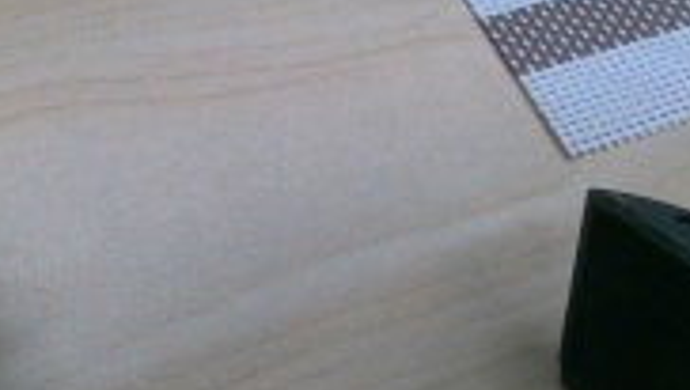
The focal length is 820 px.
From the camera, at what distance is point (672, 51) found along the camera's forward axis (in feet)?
0.45

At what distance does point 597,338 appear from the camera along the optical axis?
0.298 feet

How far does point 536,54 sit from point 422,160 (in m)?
0.03

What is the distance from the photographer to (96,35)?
11.9 centimetres

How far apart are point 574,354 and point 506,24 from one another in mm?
53

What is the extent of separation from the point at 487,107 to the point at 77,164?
2.34 inches

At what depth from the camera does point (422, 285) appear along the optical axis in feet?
0.36

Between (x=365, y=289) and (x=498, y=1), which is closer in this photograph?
(x=365, y=289)

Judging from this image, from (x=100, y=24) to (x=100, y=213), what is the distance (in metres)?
0.03

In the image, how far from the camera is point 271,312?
10.4cm

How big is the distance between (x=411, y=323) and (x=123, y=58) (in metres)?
0.06

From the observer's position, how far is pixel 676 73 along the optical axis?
134mm

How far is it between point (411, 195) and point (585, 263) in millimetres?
32

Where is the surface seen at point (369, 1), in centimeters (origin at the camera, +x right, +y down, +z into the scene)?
(0.3, -3.0, 13.1)

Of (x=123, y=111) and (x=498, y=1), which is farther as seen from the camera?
(x=498, y=1)

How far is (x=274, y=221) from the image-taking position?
0.11 m

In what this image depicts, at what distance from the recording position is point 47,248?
0.336ft

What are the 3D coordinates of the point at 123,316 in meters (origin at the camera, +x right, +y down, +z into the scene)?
(-0.028, 0.015, 0.100)

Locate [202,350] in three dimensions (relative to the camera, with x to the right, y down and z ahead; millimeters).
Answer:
(-18, 19, 100)

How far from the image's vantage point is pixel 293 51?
0.12 metres
